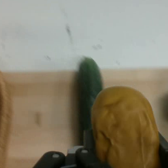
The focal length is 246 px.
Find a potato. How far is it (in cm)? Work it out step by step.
Position in the image: (124, 132)
Edge pixels: (94, 136), (158, 131)
Apparent size = √((158 - 94)² + (136 - 131)²) = 64 px
Real size ≈ 4.0 cm
Distance = focal length · real size / apparent size = 246 · 4.0 / 64 = 15.4 cm
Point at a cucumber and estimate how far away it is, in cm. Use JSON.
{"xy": [89, 94], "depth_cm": 34.0}
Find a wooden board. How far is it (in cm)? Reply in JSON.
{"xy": [43, 118], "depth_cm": 36.8}
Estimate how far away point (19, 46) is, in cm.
41.4
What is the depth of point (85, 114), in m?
0.332
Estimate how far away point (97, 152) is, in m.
0.147
